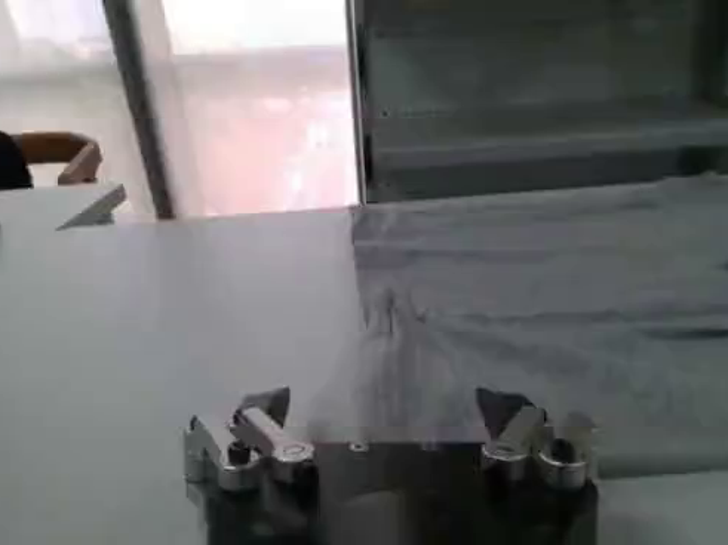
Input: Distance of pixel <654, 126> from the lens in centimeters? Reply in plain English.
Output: 108.8cm, roughly.
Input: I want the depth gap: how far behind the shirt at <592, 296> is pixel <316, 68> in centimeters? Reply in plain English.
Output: Close to 118.9cm.
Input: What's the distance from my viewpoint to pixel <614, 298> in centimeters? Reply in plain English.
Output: It's roughly 32.3cm from the lens.
